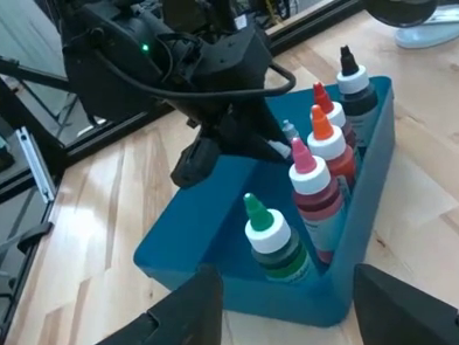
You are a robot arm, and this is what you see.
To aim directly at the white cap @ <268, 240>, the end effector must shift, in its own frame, down.
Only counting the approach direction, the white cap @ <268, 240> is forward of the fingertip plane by 4.9in.
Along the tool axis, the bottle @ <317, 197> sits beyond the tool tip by 6.4in.
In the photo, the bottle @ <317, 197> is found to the right of the gripper.
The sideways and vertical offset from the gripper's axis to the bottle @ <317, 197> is 1.4in right and 1.1in down.
